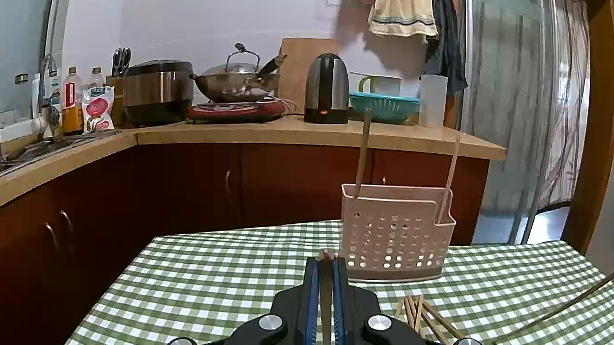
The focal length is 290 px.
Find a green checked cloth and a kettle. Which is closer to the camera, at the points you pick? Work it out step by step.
Green checked cloth: at (233, 268), depth ≈ 46.9 cm
Kettle: at (327, 88), depth ≈ 85.1 cm
Compare the depths: 46.9 < 85.1
Answer: green checked cloth
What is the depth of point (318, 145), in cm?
76.3
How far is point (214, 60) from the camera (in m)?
1.192
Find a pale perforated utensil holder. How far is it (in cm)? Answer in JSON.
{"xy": [396, 231], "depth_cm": 42.1}
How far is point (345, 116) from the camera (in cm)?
93.0
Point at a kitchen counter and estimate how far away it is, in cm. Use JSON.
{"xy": [303, 133], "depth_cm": 73.8}
